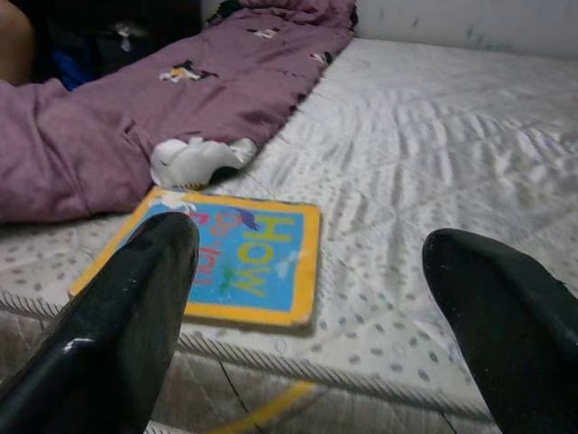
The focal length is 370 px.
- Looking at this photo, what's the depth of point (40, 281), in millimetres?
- 303 mm
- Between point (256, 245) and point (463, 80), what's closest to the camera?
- Point (256, 245)
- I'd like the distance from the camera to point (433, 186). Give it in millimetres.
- 462 mm
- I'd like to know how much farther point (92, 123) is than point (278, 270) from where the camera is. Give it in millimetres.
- 77 mm
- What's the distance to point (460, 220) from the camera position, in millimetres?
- 402 mm
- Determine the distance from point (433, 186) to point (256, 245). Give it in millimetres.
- 252 mm
